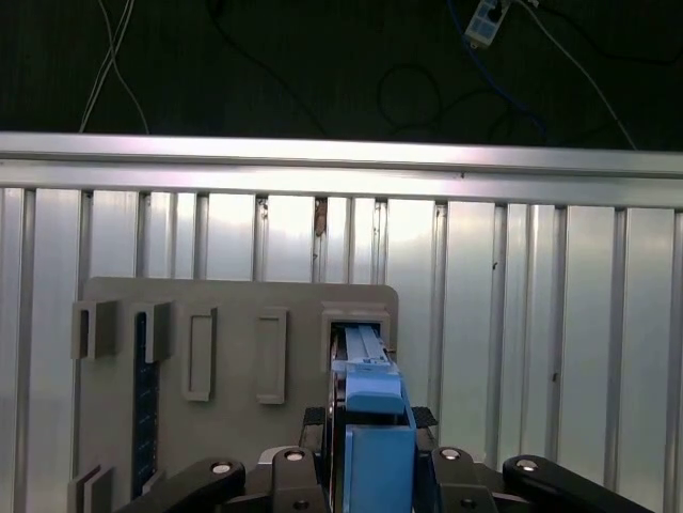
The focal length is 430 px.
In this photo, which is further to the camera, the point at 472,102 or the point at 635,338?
the point at 472,102

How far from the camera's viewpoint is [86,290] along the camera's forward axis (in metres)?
0.281

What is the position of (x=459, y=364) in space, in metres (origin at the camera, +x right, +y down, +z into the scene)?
(0.080, 0.069, 0.282)

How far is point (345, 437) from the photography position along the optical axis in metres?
0.122

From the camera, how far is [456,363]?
0.927 feet

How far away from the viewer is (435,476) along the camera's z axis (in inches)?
4.02

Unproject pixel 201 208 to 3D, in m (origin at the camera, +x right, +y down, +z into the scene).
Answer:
(-0.094, -0.036, 0.290)

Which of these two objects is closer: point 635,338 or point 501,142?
point 635,338

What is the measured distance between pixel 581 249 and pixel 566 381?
88 mm

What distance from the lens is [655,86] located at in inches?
44.04

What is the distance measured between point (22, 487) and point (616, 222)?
0.442 m

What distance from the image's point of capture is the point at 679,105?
112.0 centimetres

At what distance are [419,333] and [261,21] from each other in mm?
1131

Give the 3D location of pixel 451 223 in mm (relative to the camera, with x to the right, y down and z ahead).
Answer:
(75, -25, 283)

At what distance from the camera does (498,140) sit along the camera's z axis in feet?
3.687

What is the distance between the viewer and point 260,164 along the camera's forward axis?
28.7 cm

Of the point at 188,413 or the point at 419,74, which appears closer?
the point at 188,413

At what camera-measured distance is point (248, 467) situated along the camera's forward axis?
275 millimetres

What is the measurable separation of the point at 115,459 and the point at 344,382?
0.721 ft

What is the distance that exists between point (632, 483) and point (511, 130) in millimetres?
1013

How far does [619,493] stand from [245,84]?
3.781 feet
